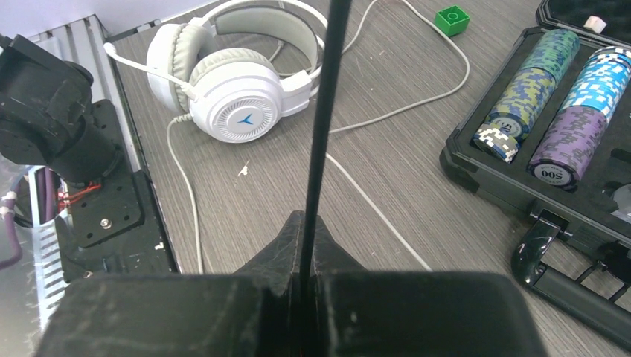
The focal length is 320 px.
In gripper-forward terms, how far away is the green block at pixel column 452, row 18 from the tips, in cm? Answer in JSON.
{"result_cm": 35.7}

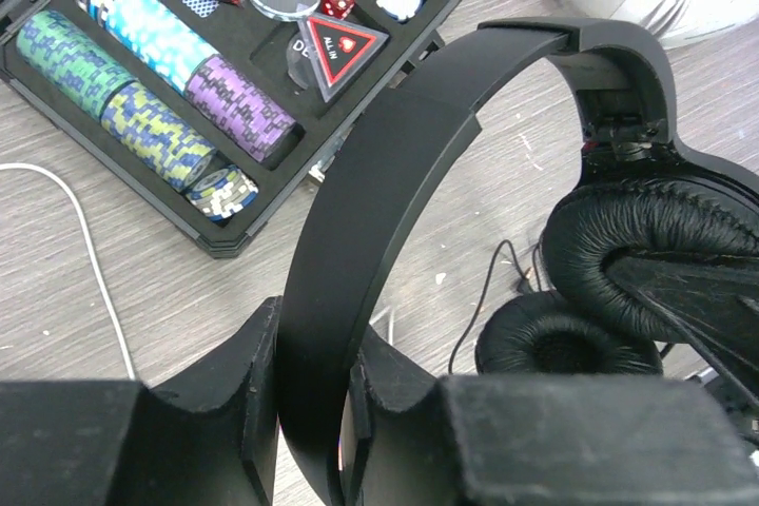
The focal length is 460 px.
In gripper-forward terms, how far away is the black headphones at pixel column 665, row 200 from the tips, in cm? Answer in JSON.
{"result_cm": 1.7}

